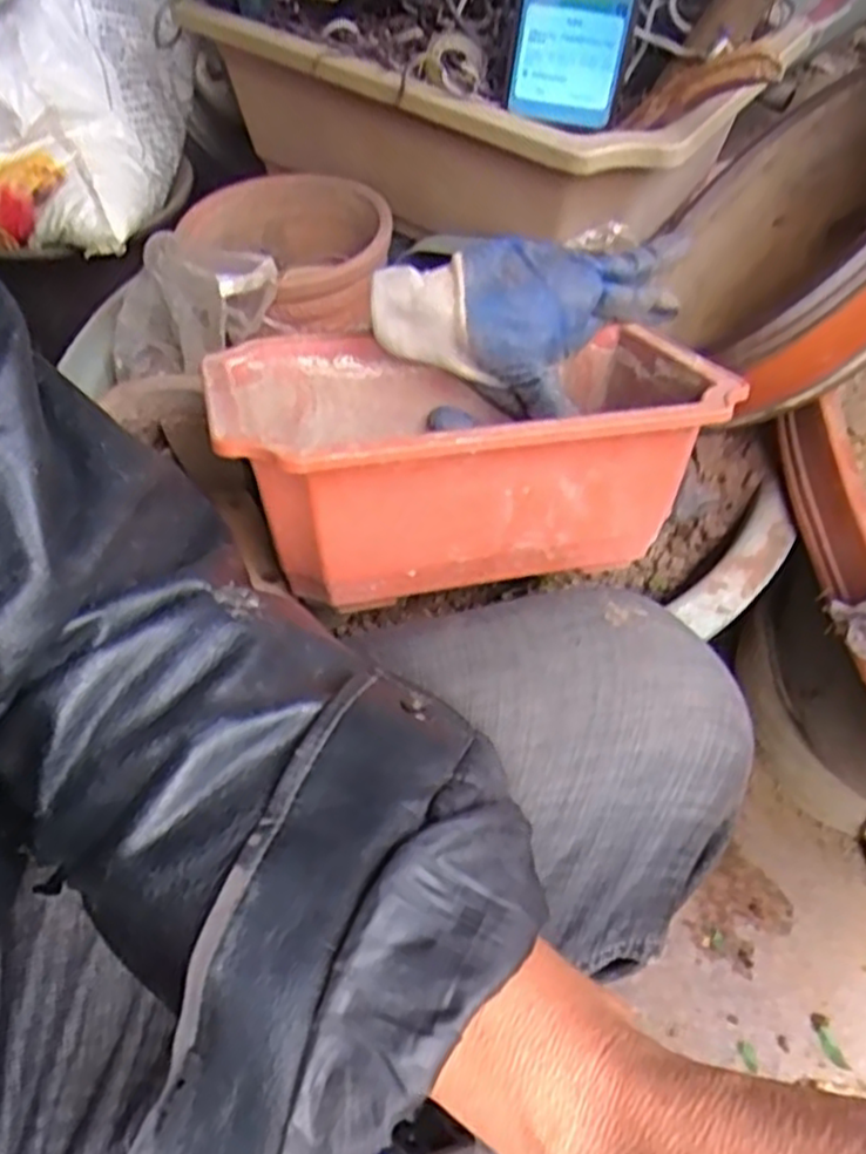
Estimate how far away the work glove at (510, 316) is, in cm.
51.9
